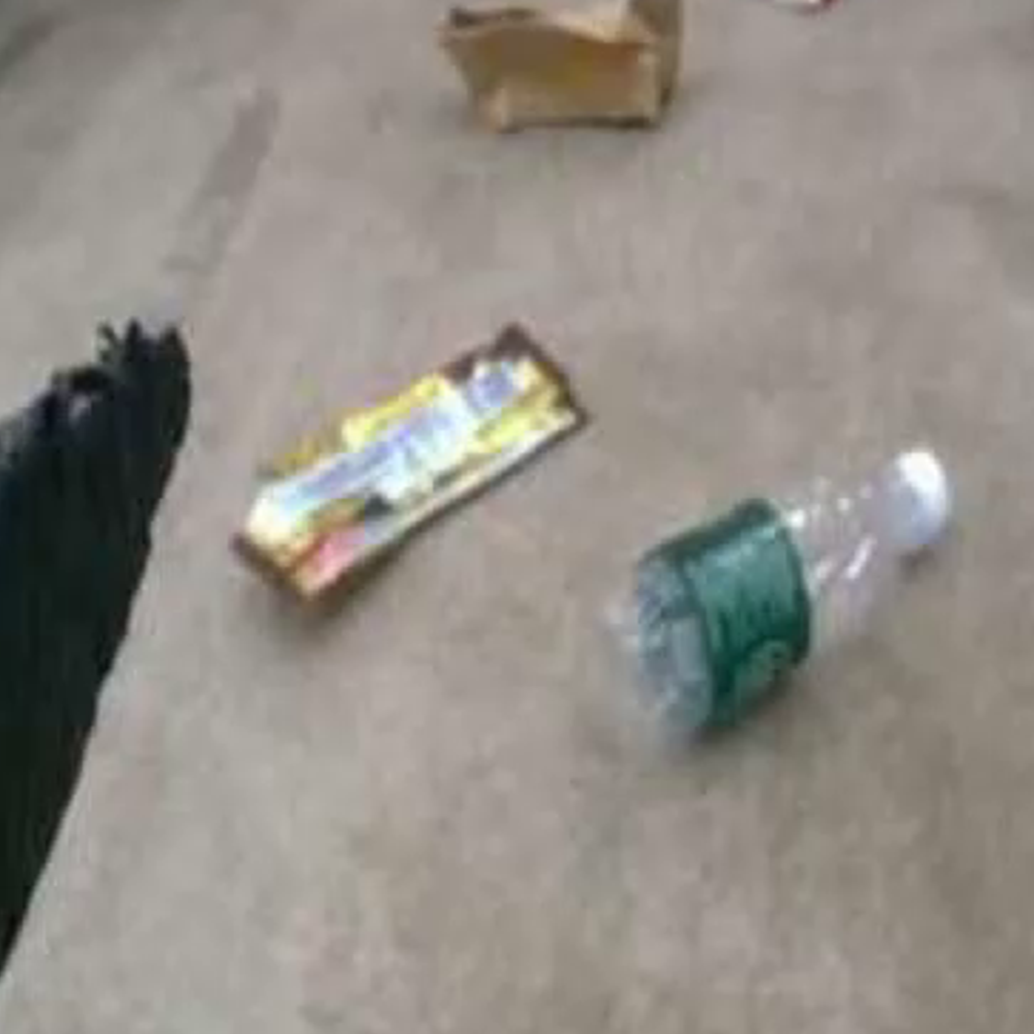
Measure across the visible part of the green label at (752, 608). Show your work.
Actual span ≈ 4.8 cm
Endpoints: (703, 623), (807, 593)
Span in pixels = √((807 − 703)² + (623 − 593)²) = 108 px
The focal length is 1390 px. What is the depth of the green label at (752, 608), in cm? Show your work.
Distance = focal length × actual span / span in pixels = 1390 × 4.8 / 108 = 61.8 cm
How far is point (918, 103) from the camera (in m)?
0.995
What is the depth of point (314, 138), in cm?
109.4
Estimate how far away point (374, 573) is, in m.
0.715
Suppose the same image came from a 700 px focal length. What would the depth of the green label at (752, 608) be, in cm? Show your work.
Distance = focal length × actual span / span in pixels = 700 × 4.8 / 108 = 31.1 cm
